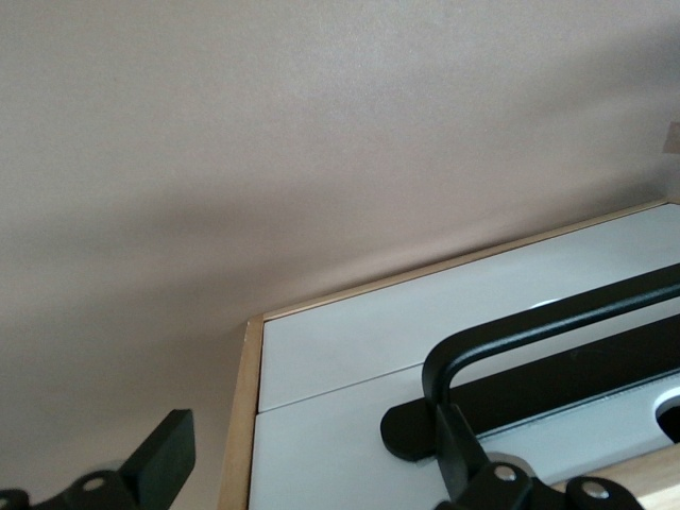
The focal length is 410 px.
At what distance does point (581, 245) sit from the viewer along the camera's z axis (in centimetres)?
28.9

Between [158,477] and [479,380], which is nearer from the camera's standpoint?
[158,477]

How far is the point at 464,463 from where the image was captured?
11.4 centimetres

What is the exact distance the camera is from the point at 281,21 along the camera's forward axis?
242mm

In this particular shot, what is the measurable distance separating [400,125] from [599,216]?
179mm

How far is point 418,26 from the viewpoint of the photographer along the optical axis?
0.255 meters

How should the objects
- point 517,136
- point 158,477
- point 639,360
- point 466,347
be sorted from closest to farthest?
point 158,477, point 466,347, point 639,360, point 517,136

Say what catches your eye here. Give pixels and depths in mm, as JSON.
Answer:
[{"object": "handle", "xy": [553, 318], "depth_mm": 147}]

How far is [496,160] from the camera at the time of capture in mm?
292

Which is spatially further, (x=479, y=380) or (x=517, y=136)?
(x=517, y=136)

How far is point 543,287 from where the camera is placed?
0.834 ft

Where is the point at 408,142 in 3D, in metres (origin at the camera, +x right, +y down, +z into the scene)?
(0.044, -0.079, 0.278)

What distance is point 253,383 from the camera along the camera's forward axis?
22.9 centimetres

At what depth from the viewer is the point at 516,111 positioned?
28.3 centimetres

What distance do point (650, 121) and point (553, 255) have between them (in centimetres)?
12.9

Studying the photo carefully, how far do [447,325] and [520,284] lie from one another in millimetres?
61

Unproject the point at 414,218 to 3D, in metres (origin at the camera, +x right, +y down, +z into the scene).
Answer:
(0.051, -0.030, 0.295)

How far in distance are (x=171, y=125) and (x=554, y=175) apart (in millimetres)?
267
